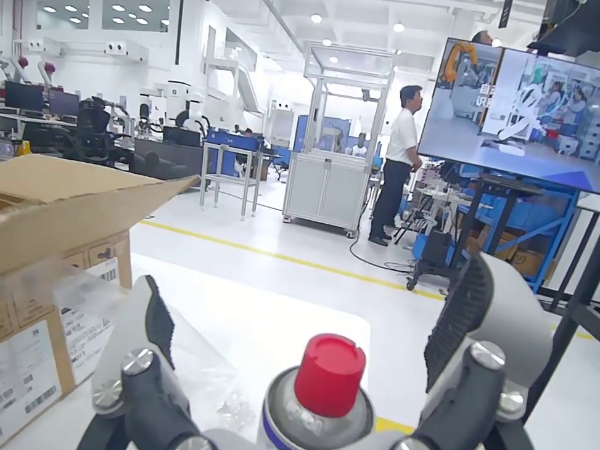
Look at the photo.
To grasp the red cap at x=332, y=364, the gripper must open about 3.0 centimetres.
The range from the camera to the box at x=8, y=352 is 23.5 centimetres.
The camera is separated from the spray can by 14.0 centimetres.
